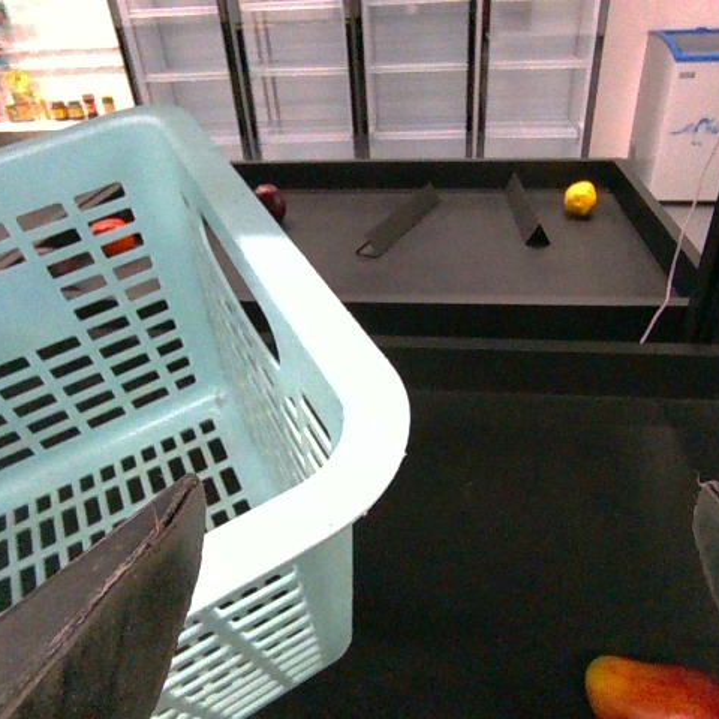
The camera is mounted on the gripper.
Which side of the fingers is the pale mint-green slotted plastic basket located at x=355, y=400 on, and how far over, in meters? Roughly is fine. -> 0.02 left
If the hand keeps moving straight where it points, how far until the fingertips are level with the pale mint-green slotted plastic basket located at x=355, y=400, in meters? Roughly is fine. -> 0.07
